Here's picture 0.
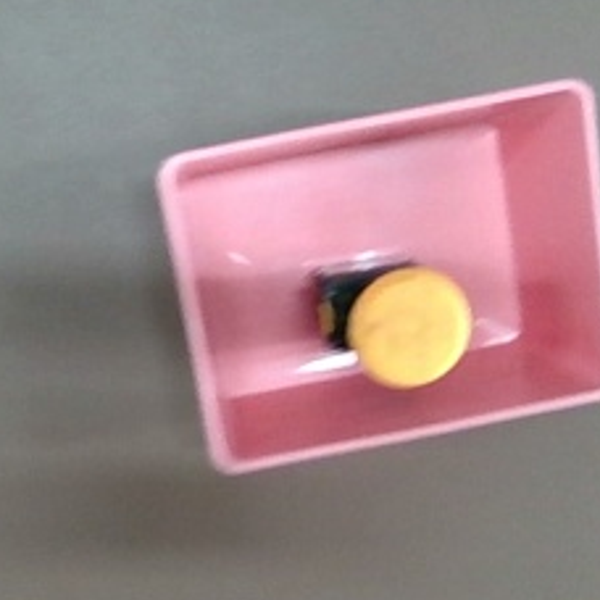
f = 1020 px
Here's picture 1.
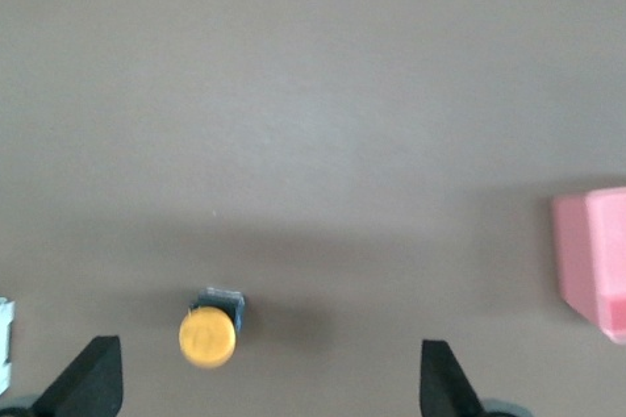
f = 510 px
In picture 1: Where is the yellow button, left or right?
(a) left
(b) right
(a) left
